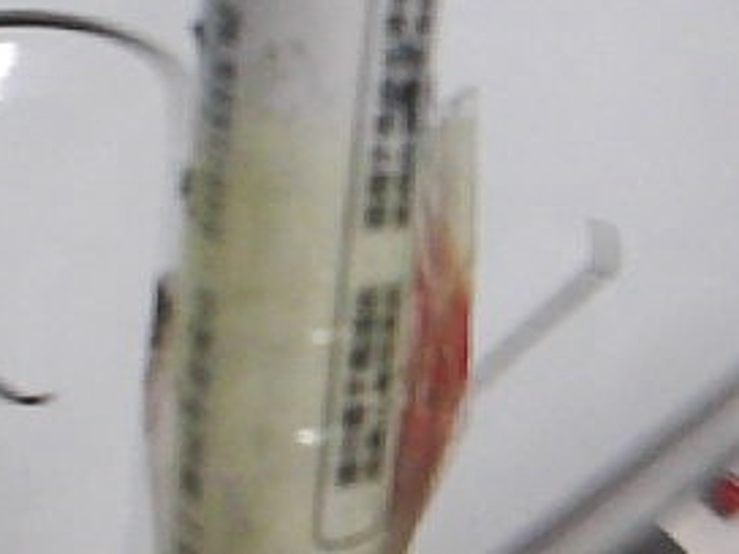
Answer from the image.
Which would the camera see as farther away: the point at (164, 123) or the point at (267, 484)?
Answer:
The point at (164, 123).
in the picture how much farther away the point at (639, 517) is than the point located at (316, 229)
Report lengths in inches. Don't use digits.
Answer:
Eleven inches.
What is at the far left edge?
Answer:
A dark, thin curved line
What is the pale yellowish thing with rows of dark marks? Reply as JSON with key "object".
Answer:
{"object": "package with printed text"}
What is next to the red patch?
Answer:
A pale yellowish object with dark printed text is next to the red patch.
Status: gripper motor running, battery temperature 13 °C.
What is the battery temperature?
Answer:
The battery temperature is 13 °C.
